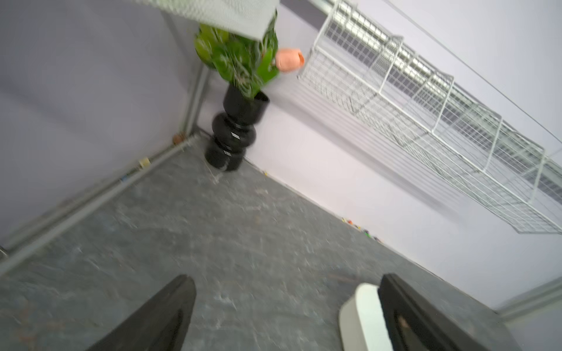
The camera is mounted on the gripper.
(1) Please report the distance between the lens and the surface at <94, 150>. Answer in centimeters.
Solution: 30.4cm
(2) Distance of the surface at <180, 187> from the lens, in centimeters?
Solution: 38.0cm
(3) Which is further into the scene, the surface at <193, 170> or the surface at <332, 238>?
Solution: the surface at <332, 238>
